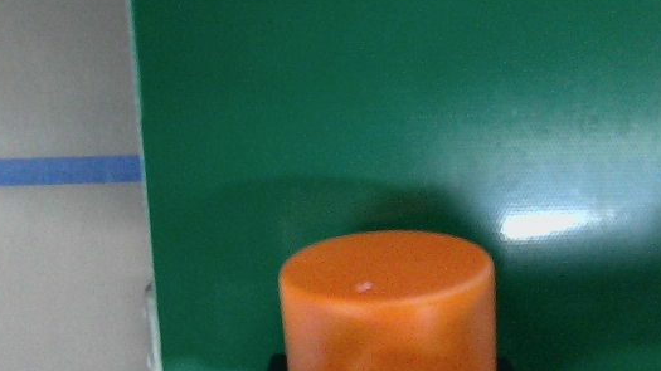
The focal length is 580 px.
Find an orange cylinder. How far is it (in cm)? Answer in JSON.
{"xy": [389, 310], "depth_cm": 11.8}
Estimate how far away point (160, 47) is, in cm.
13.8
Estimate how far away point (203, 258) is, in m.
0.15
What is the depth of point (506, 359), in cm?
15.9
